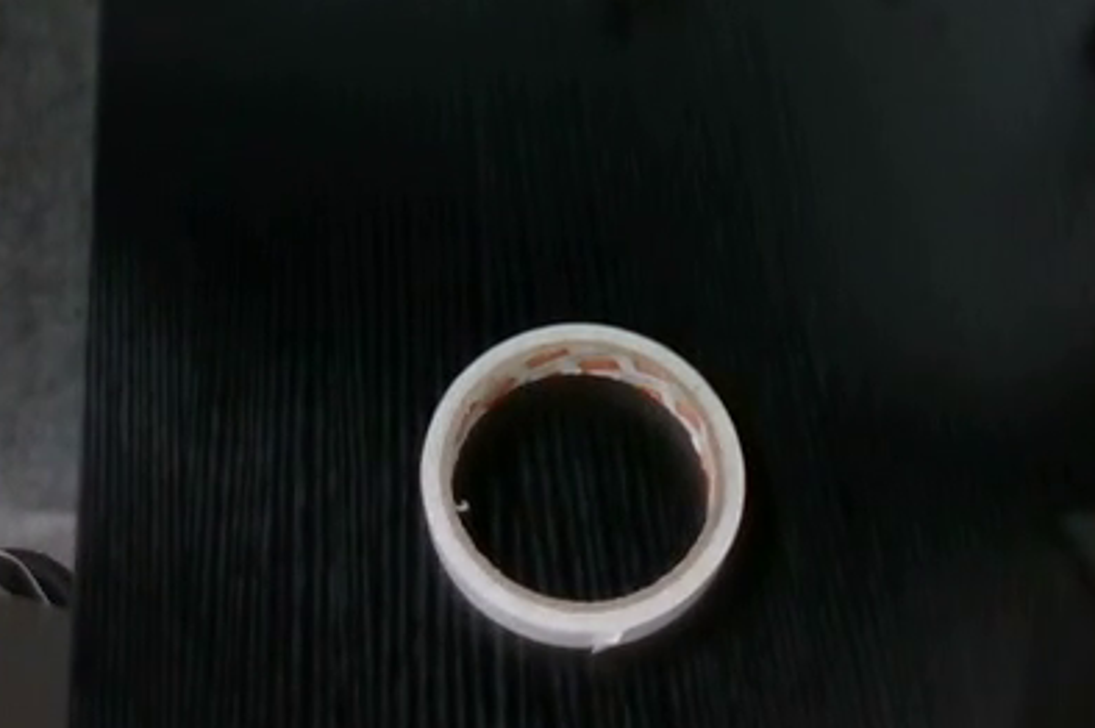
(1) Please tell me the depth of the tape roll as seen from the camera. Use cm. No need to be exact. Return JSON.
Solution: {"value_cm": 51}
(2) How much jaw opening does the tape roll require? Use cm. No need to be exact. Return JSON.
Solution: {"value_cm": 9}
